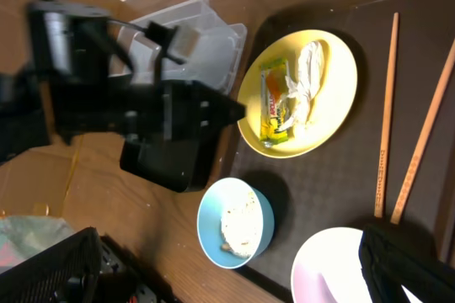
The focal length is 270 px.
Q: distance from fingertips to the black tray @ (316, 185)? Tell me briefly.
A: Looks like 0.275 m.
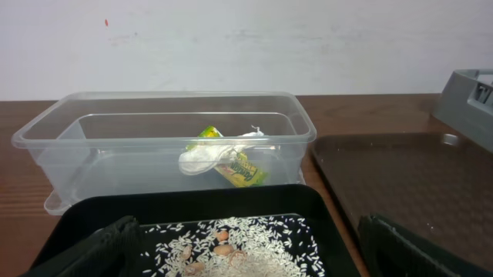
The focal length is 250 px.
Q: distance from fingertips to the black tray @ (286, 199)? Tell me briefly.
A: Looks like 0.211 m.
